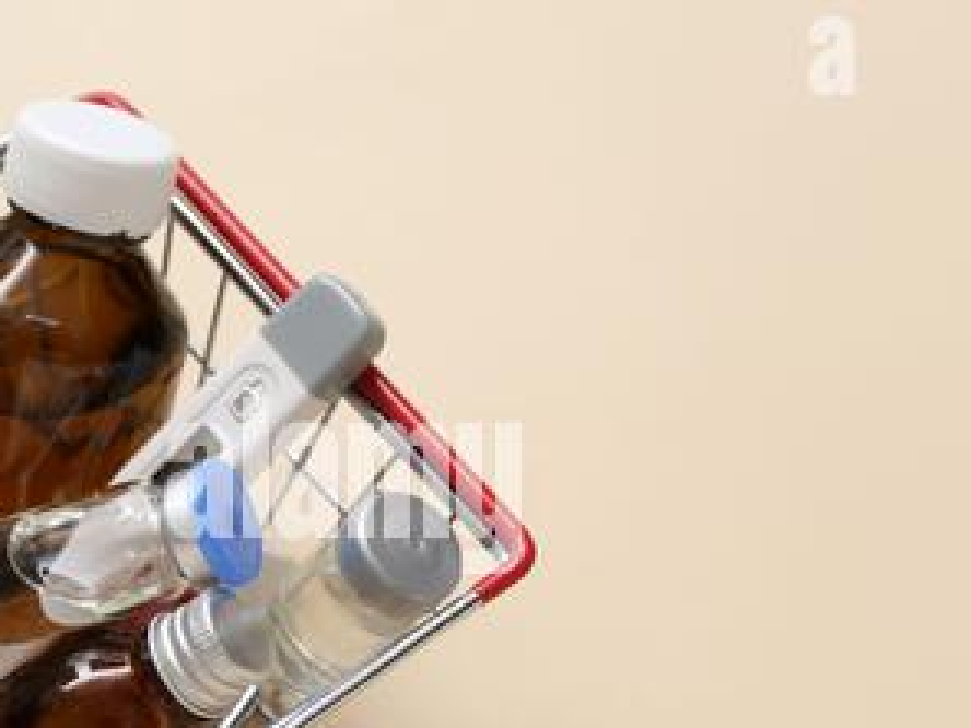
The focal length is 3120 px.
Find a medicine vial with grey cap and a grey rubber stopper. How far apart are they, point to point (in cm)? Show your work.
Medicine vial with grey cap: at (342, 598), depth ≈ 51.1 cm
Grey rubber stopper: at (398, 555), depth ≈ 50.4 cm
Gap in the image plane ≈ 1.1 cm
Depth gap = 51.1 - 50.4 = 0.7 cm
Total distance = sqrt(gap in the image plane^2 + depth gap^2) = sqrt(1.1^2 + 0.7^2) = 1.3 cm
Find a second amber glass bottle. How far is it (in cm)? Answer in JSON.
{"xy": [47, 329], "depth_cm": 53.7}
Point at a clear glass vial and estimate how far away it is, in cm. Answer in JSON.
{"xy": [86, 562], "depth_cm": 50.6}
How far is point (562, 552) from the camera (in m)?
0.687
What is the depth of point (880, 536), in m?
0.708
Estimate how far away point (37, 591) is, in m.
0.515
